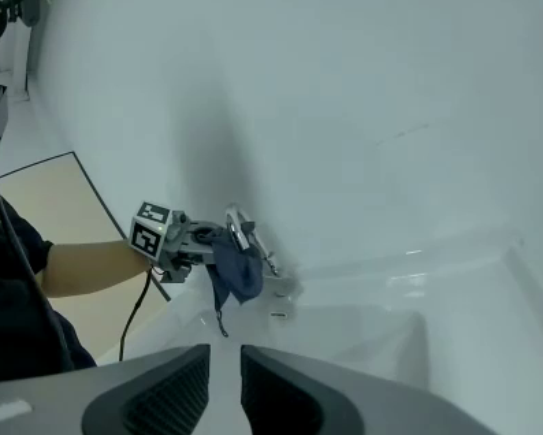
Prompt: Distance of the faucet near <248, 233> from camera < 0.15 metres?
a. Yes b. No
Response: b. No

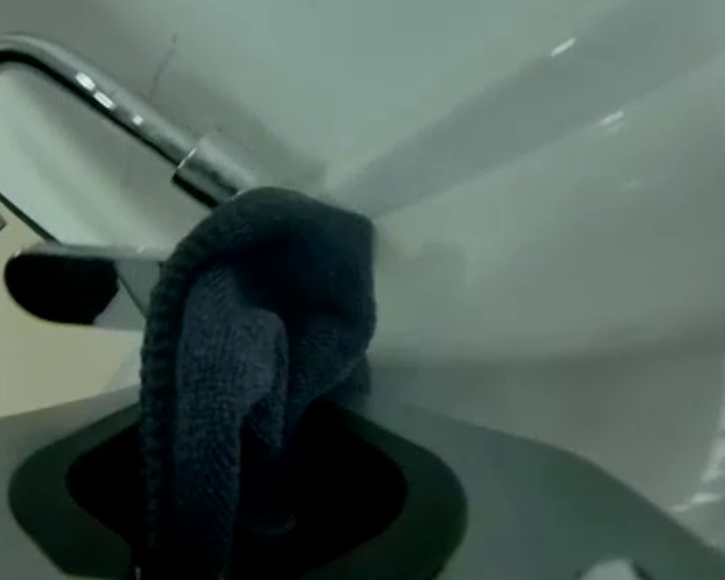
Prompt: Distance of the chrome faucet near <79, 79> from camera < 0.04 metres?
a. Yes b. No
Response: b. No

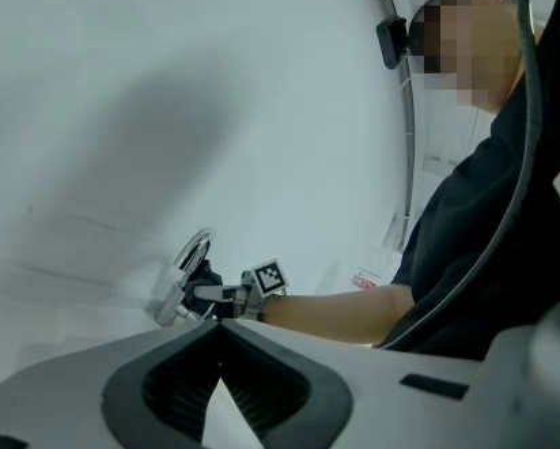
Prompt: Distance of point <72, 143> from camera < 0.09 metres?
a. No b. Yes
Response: a. No

